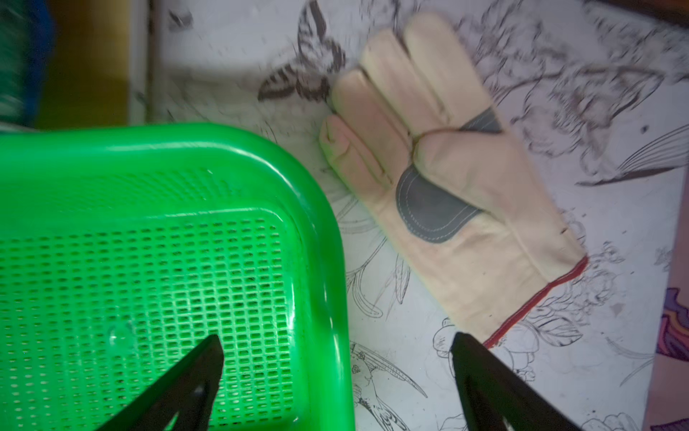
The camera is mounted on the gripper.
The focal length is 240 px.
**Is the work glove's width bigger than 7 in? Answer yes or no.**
no

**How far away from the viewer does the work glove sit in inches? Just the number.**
7.8

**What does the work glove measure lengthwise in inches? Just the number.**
9.5

